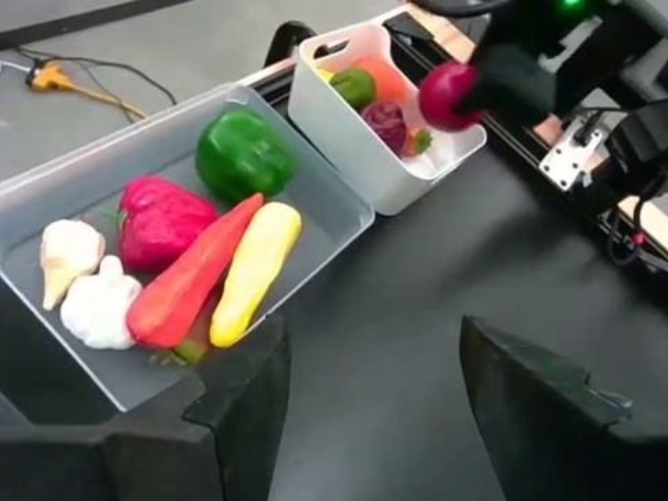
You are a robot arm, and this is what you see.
### What distance separates the green pepper located at (244,155) from the camera, in cm?
38.1

### From where this photo was taken, how far away is pixel (633,215), in cm?
59.9

### Could you check if the yellow squash located at (252,272) is closer to the camera than 20 centimeters?
no

### Find the depth of the carrot located at (196,272). Give it in cm.
32.2

### At what distance from the camera does pixel (10,127) appear, in cm?
131.0

### In this picture, how far from the camera is pixel (489,315), in cm?
48.0

